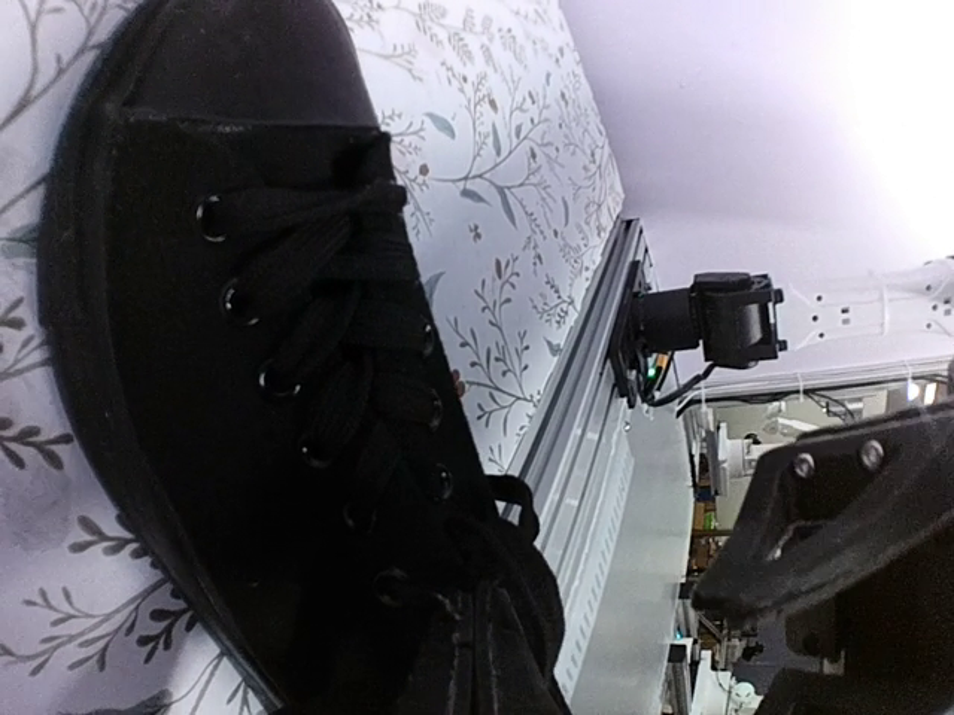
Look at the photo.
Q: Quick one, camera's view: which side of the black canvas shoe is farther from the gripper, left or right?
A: left
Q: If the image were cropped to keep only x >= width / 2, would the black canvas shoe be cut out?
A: yes
